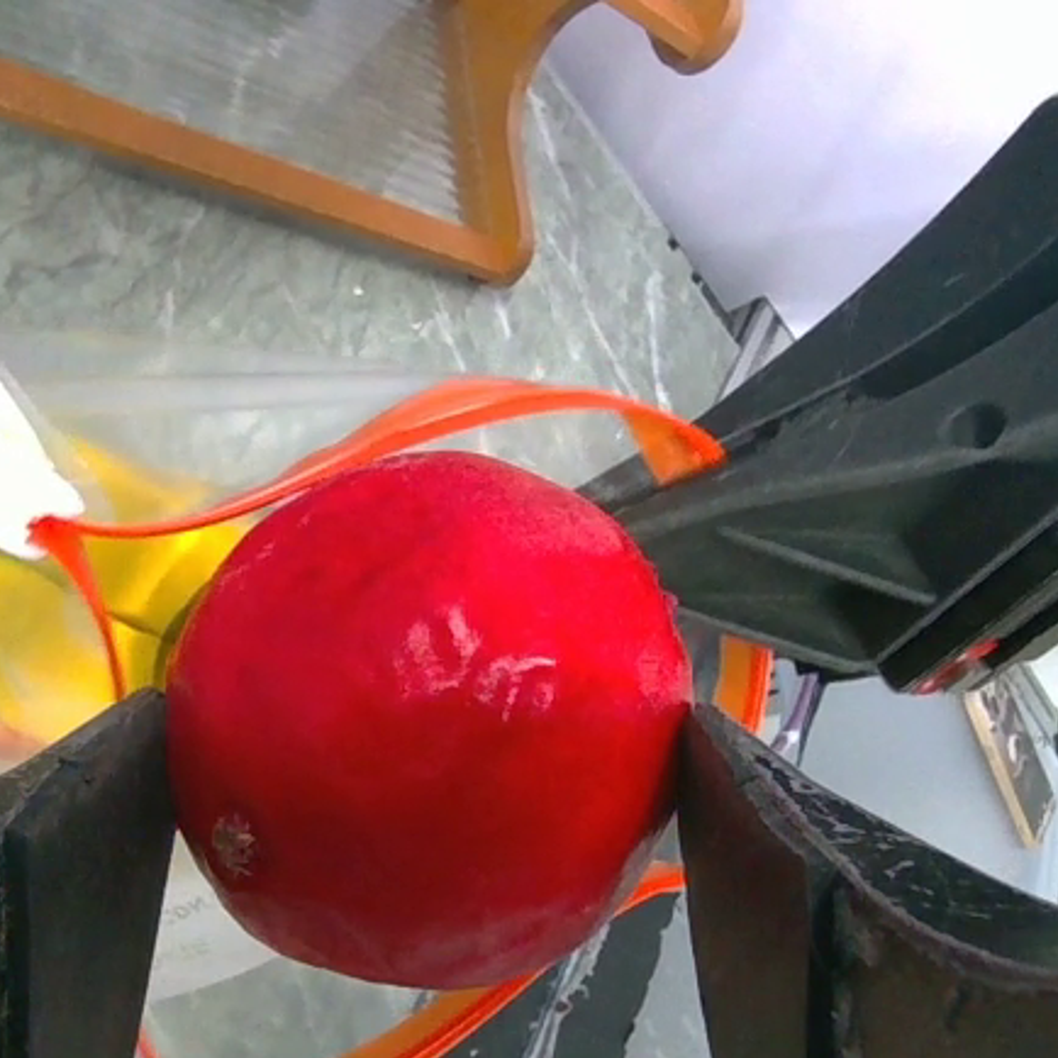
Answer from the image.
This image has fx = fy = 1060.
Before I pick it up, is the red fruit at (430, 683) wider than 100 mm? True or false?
False.

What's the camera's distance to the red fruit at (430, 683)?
Around 11.7 cm.

